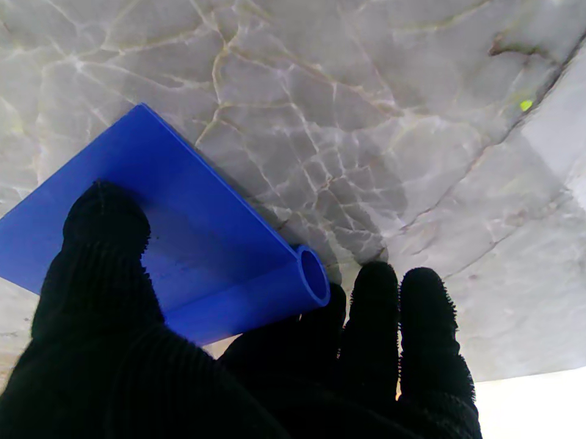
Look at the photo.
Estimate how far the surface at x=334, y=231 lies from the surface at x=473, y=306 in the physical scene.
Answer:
That's roughly 13.9cm.
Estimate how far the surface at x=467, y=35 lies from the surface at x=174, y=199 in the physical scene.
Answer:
That's roughly 9.0cm.
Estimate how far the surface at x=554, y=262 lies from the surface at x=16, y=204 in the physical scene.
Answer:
That's roughly 24.8cm.
